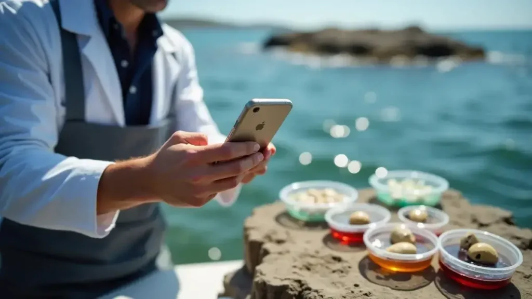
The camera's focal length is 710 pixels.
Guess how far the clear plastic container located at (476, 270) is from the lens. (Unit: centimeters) 94.7 centimetres
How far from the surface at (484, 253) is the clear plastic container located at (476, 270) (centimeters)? 4.0 centimetres
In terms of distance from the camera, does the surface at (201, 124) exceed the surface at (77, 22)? yes
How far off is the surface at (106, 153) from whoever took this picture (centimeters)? 106.7 centimetres
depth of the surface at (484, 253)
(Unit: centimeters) 97.6 centimetres
